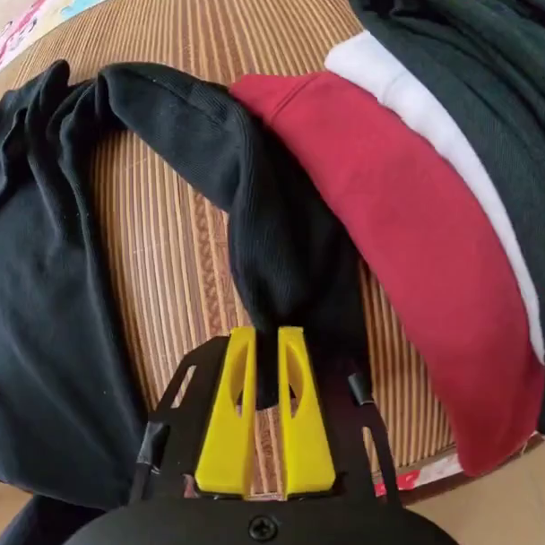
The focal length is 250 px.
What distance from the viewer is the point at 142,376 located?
19.5 centimetres

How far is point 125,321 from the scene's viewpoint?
0.201m

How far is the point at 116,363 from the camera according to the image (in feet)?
0.622

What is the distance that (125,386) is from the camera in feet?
0.615

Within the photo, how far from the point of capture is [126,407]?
185mm

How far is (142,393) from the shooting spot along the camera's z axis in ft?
0.636
